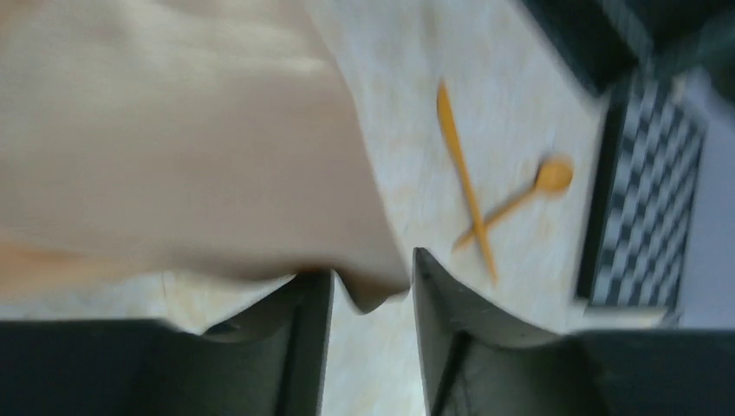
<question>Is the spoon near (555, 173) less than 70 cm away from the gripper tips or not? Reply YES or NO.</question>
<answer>YES.</answer>
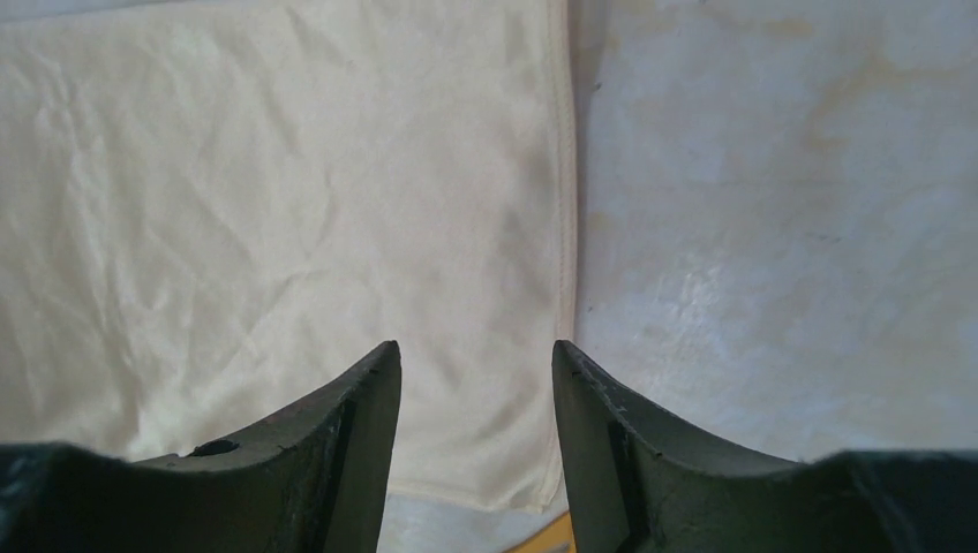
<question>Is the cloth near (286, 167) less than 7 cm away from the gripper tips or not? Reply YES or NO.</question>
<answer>NO.</answer>
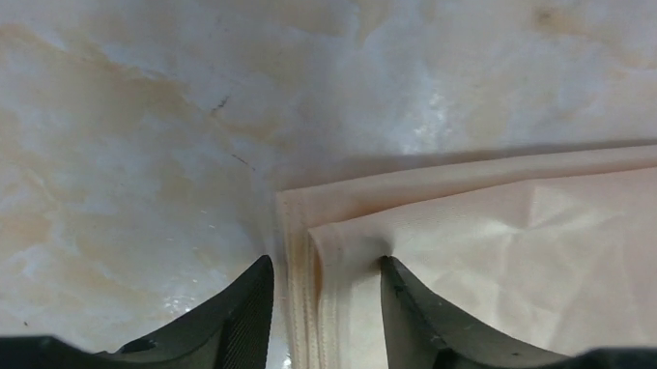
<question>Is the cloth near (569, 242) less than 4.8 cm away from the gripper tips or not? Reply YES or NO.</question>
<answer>NO.</answer>
